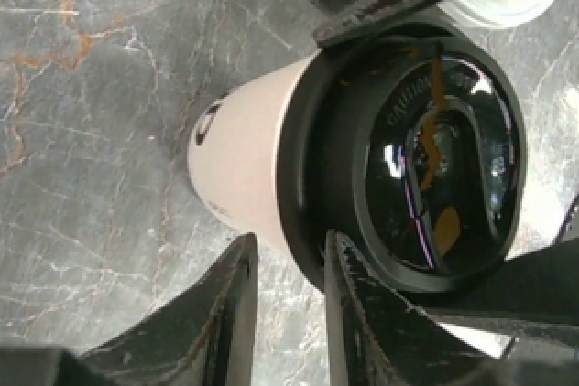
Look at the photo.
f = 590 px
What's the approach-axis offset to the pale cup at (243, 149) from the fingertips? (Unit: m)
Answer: 0.037 m.
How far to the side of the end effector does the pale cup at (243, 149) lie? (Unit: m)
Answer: 0.014 m to the left.
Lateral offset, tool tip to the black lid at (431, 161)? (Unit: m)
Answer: 0.039 m to the right.
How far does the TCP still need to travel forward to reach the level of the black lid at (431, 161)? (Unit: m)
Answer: 0.025 m.
